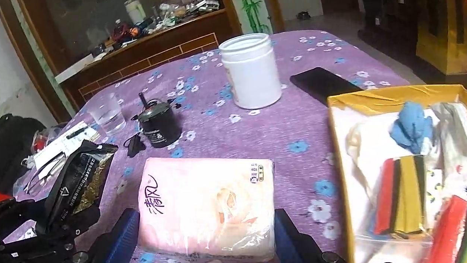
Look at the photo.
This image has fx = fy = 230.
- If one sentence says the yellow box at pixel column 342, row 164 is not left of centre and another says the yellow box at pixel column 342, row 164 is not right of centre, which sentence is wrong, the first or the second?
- The second
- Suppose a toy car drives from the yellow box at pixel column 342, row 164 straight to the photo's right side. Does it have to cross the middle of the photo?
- No
